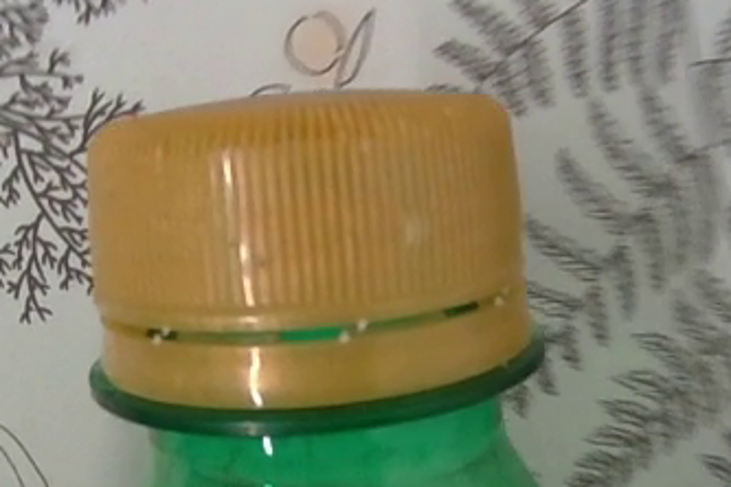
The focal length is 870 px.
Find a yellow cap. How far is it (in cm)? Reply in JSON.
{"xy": [304, 248], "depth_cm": 7.0}
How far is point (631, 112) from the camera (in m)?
0.118
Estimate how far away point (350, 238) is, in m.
0.071
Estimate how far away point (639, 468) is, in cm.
12.6
